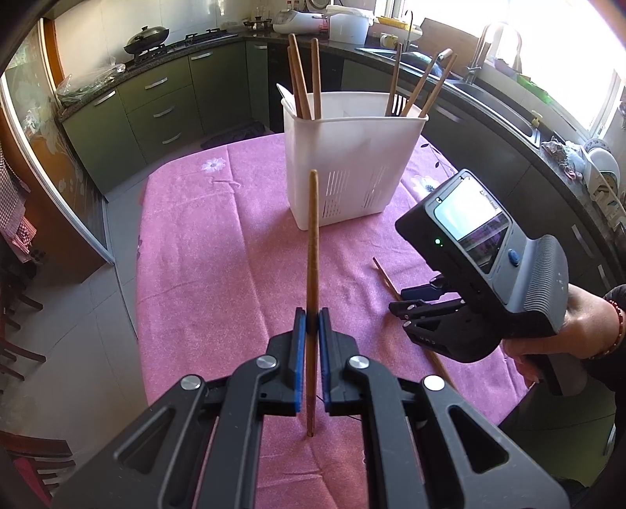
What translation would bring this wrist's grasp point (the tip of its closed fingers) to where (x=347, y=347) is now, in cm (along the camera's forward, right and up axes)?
(-4.0, 1.5, -0.1)

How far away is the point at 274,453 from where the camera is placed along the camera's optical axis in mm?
173

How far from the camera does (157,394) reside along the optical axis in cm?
18.9

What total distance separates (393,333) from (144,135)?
1705mm

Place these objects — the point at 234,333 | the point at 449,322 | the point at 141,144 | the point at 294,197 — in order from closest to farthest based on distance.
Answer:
the point at 449,322 < the point at 234,333 < the point at 294,197 < the point at 141,144

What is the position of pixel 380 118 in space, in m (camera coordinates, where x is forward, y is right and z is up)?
(0.181, 0.062, 0.122)

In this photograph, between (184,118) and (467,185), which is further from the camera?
(184,118)

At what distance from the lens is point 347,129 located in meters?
0.184

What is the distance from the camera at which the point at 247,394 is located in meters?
0.063

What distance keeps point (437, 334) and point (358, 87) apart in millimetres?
992

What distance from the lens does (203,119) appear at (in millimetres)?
1370

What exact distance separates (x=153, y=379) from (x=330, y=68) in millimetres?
1179

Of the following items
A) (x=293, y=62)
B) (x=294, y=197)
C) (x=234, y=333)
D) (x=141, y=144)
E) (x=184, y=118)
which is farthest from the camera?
(x=184, y=118)

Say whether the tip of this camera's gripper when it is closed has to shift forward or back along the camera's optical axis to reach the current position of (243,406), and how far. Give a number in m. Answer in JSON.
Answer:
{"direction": "back", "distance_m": 0.073}

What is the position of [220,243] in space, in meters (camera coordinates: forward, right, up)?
(0.290, -0.113, 0.017)

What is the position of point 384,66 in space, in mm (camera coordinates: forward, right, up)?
(636, 265, 685)

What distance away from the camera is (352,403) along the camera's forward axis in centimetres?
6.5

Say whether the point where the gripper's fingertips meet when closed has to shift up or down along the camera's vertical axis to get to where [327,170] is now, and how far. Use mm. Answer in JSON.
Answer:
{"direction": "up", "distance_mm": 118}

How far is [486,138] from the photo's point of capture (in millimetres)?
522

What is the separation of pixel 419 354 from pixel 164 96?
5.585ft

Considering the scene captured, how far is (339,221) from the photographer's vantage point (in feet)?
1.032

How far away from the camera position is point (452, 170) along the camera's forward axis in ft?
1.338

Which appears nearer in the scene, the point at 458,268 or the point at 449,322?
the point at 458,268

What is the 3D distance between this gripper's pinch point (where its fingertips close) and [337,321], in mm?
126

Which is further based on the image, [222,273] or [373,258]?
[373,258]

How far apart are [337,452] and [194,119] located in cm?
181.1

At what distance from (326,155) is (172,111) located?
61.66 inches
